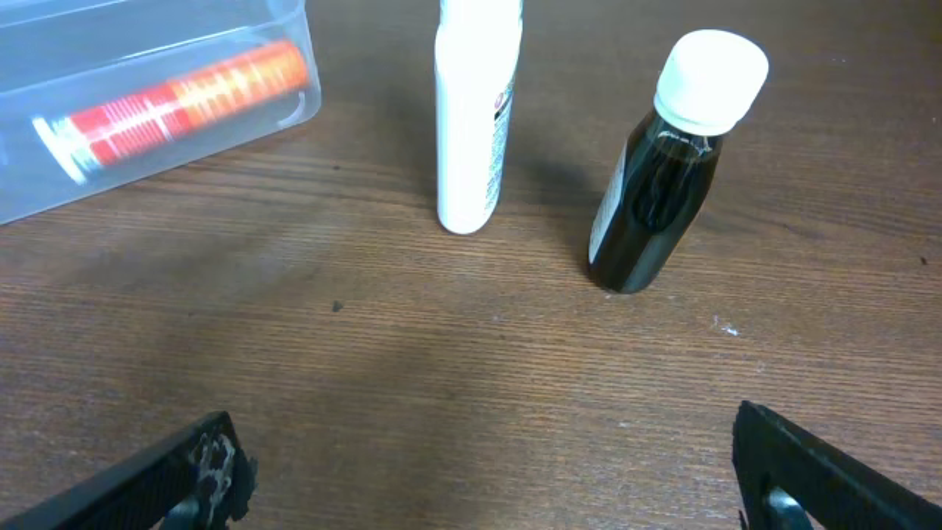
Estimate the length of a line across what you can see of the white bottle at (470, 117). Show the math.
Actual span ≈ 2.9 cm
Endpoints: (437, 117), (510, 117)
Span in pixels = 510 - 437 = 73 px
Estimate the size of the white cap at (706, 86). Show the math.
Actual span ≈ 3.5 cm
Endpoints: (685, 131), (733, 34)
Span in pixels = √((733 - 685)² + (131 - 34)²) = 108 px
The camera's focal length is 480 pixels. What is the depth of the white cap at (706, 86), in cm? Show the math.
Depth = focal length × actual span / span in pixels = 480 × 3.5 / 108 = 15.6 cm
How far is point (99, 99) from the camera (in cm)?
22.4
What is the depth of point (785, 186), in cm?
27.7
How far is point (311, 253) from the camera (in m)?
0.240
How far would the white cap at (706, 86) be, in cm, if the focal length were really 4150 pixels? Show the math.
Depth = focal length × actual span / span in pixels = 4150 × 3.5 / 108 = 134.5 cm
